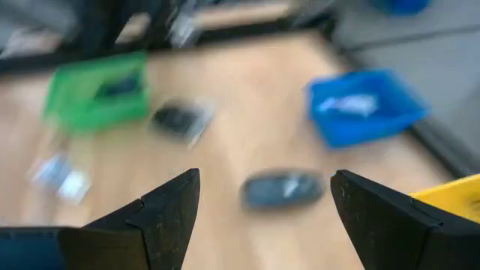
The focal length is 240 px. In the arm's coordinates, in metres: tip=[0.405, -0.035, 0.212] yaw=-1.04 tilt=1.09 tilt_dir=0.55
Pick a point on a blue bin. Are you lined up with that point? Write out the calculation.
Blue bin: pixel (347, 130)
Going straight down, the gripper lands: below the picture
Error right in the picture ≈ 0.133 m
Error up in the picture ≈ 0.178 m
Picture right, in the arm's axes = (cos(yaw), sin(yaw)) = (cos(-1.04), sin(-1.04)) = (0.506, -0.862)
Picture up, in the arm's axes = (-sin(yaw), cos(yaw)) = (0.862, 0.506)
Move = error right × picture right + error up × picture up = 0.133 × (0.506, -0.862) + 0.178 × (0.862, 0.506) = (0.221, -0.025) m
New position = tip + move = (0.405, -0.035) + (0.221, -0.025) = (0.626, -0.060) m
Distance to move = √(0.221² + (-0.025)²) = 0.222 m
Lined up (within 0.02 m)? 0.222 ≥ 0.02, so no
